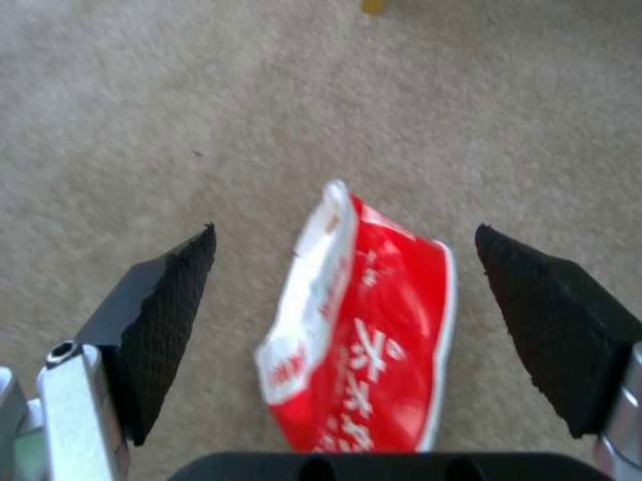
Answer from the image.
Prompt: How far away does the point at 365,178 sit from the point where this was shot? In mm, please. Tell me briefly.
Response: Maybe 261 mm.

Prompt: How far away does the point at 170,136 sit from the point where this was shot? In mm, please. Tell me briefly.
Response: Maybe 259 mm.

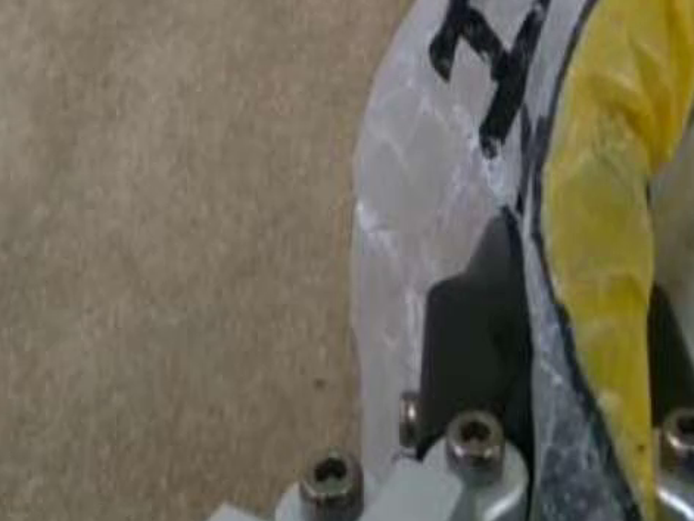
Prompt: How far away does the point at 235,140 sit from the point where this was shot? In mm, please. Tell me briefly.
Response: Maybe 530 mm.

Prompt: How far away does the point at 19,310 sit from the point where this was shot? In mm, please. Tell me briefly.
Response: Maybe 467 mm.

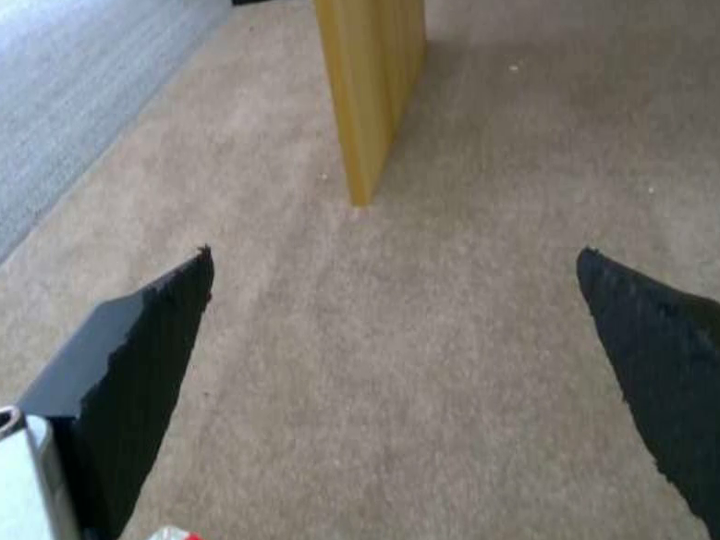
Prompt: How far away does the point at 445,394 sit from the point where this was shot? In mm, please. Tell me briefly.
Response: Maybe 419 mm.

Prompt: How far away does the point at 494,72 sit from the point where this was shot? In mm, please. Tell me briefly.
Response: Maybe 745 mm.

